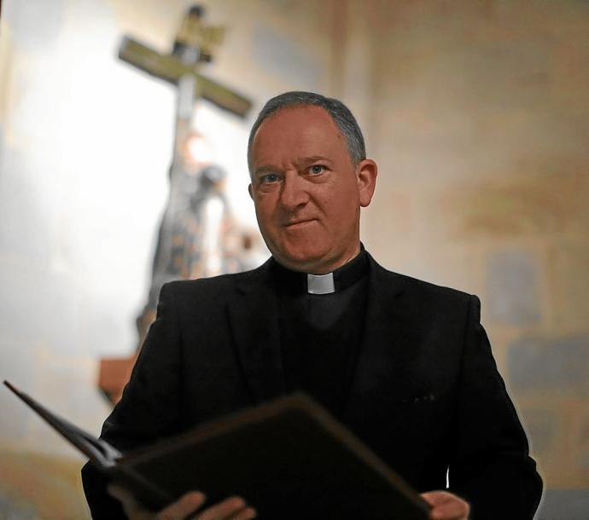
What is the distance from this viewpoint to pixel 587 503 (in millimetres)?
4051

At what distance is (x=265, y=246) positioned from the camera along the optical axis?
4.89m

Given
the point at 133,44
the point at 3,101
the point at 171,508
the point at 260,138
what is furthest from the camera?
the point at 133,44

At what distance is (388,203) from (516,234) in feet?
2.58

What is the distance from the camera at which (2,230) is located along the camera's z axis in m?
3.62

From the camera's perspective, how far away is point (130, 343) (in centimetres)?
418

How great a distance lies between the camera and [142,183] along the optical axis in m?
4.38

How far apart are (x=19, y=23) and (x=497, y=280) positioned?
2.55 meters

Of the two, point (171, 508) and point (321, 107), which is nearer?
point (171, 508)

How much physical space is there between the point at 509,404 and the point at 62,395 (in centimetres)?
231

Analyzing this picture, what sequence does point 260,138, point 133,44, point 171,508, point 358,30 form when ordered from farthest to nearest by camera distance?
1. point 358,30
2. point 133,44
3. point 260,138
4. point 171,508

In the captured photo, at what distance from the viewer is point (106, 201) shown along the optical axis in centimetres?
418

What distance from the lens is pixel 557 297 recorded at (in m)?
4.42

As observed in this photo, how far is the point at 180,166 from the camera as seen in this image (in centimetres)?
445

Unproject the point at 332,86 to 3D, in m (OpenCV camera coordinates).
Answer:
(0.22, -1.03, 5.48)

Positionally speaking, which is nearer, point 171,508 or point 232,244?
point 171,508

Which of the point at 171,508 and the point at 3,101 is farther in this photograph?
the point at 3,101

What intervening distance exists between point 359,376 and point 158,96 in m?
2.78

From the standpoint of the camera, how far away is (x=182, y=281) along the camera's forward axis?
2.32 m

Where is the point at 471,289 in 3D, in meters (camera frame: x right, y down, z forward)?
(0.90, 0.15, 4.71)

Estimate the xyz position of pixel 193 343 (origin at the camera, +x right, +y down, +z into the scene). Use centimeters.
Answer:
(-24, 20, 219)

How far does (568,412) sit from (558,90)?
1.62 metres

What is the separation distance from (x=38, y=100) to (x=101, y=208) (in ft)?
1.83
